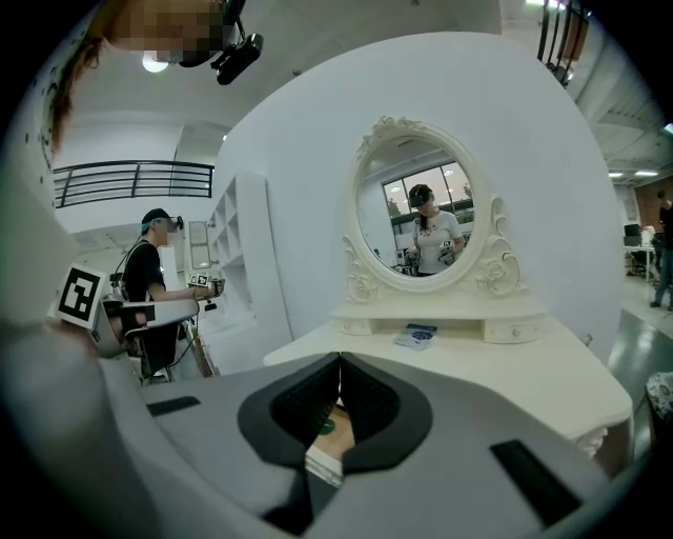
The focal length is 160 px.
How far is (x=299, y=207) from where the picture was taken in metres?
0.94

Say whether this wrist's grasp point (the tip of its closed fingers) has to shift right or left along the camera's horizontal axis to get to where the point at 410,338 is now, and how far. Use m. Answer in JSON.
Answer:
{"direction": "right", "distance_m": 0.245}

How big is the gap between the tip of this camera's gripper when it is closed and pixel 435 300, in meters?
0.54

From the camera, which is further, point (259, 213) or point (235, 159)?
point (235, 159)

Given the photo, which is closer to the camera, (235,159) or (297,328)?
(297,328)

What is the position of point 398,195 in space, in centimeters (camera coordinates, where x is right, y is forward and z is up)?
(23.8, 58.3, 31.3)

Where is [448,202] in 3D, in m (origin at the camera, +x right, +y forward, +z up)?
(0.393, 0.479, 0.253)

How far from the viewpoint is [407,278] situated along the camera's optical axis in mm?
578

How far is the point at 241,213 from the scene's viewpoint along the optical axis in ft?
3.21

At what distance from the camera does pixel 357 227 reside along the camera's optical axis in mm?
671

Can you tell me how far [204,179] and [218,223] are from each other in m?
2.35

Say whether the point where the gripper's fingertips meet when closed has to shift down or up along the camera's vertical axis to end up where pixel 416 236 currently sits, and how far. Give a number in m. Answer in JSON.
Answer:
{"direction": "up", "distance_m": 0.193}

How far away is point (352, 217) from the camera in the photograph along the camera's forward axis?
2.227ft

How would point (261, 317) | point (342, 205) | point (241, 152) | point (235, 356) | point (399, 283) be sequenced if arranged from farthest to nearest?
point (241, 152) → point (261, 317) → point (235, 356) → point (342, 205) → point (399, 283)

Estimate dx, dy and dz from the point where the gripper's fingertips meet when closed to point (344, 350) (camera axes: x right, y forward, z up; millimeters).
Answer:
(25, 409, -213)

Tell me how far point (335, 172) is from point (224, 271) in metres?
1.42

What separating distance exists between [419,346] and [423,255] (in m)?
0.33

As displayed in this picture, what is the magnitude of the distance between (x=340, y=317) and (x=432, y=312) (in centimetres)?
34.6

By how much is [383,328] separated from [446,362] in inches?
11.68

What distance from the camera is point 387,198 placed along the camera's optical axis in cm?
60.9

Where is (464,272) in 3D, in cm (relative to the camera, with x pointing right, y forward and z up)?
(41.1, 44.4, 0.2)

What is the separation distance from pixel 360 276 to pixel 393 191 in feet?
1.27

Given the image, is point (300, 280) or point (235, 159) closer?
point (300, 280)

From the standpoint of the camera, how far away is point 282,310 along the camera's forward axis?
3.823 ft

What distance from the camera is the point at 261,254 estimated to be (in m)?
1.08

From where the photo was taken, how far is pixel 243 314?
134.0 centimetres

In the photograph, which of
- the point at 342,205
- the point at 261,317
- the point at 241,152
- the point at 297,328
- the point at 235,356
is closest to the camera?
the point at 342,205
